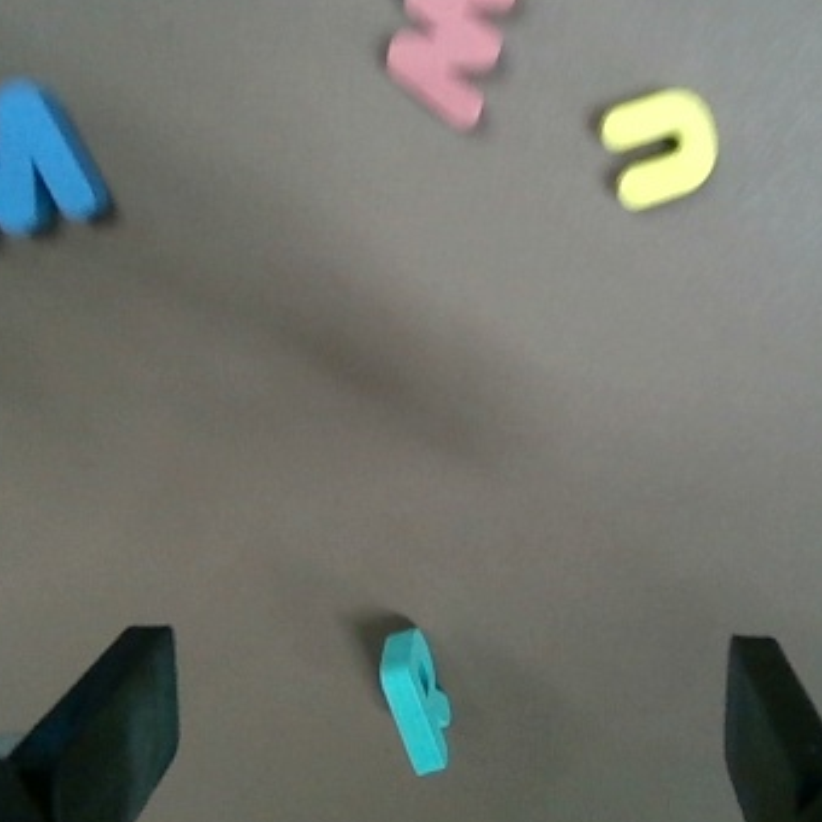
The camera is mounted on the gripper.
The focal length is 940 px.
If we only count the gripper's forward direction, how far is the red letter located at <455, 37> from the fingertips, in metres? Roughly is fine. 0.05 m
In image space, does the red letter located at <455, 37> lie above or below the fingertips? above
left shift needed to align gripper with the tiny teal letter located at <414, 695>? yes
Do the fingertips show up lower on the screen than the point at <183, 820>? no
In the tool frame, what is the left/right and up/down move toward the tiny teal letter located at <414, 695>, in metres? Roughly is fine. left: 0.01 m; down: 0.04 m
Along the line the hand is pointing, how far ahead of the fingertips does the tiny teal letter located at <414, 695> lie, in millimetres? 72 mm
